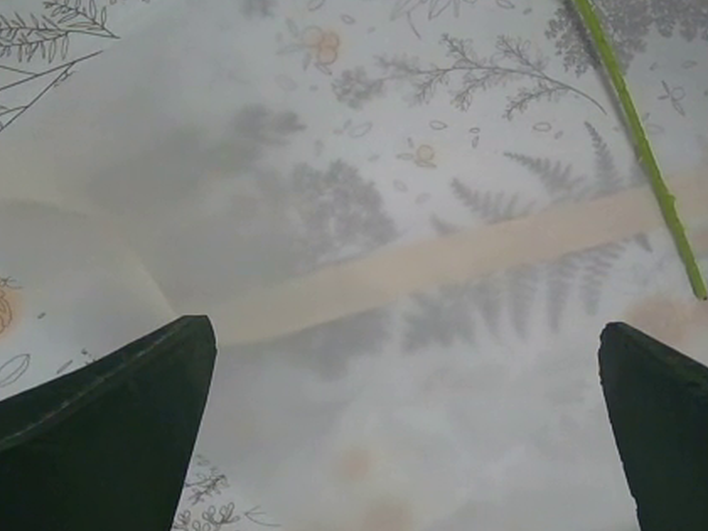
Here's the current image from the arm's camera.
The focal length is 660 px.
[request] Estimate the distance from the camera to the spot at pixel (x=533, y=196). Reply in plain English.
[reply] I'd estimate 31.8 cm.
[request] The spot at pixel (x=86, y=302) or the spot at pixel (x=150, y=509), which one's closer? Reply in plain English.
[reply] The nearer one is the spot at pixel (x=150, y=509).
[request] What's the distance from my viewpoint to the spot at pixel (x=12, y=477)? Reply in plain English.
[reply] The spot at pixel (x=12, y=477) sits about 8.0 cm away.
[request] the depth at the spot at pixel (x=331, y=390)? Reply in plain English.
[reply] Close to 33.1 cm.
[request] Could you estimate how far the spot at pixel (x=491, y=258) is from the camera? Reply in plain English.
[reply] Around 32.3 cm.
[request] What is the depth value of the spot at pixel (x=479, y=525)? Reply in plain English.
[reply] About 36.2 cm from the camera.
